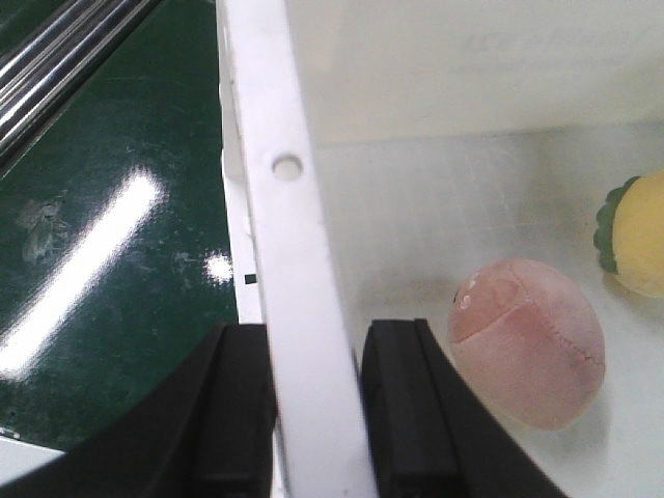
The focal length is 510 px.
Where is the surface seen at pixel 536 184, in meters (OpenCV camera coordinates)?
(0.158, -0.030, 0.372)

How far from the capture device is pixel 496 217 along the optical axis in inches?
14.10

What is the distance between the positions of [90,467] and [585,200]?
379 mm

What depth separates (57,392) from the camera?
0.369 metres

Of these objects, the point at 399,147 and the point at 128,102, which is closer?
the point at 399,147

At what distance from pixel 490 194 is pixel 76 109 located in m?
0.385

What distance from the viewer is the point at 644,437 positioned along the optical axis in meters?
0.296

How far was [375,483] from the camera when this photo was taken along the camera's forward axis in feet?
0.267

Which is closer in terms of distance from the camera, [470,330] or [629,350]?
[470,330]

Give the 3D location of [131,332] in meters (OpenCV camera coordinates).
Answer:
(-0.140, 0.080, 0.392)

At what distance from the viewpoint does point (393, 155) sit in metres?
0.363

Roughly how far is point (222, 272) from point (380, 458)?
351 millimetres

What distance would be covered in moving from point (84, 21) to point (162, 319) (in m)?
0.260

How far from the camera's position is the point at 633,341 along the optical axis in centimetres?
32.4

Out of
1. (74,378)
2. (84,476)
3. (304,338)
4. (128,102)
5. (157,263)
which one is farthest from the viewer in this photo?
(128,102)

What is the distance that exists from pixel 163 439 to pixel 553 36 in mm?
282

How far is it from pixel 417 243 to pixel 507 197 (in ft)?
0.260

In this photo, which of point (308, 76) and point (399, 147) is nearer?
point (308, 76)

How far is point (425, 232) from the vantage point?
0.345 meters

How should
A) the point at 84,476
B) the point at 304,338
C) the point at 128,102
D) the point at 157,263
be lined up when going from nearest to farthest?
the point at 84,476, the point at 304,338, the point at 157,263, the point at 128,102

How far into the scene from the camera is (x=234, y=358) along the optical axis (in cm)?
9.5

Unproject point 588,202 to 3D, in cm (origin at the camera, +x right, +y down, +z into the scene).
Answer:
(19.4, -1.7, 37.0)

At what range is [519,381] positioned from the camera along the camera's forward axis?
0.252 meters
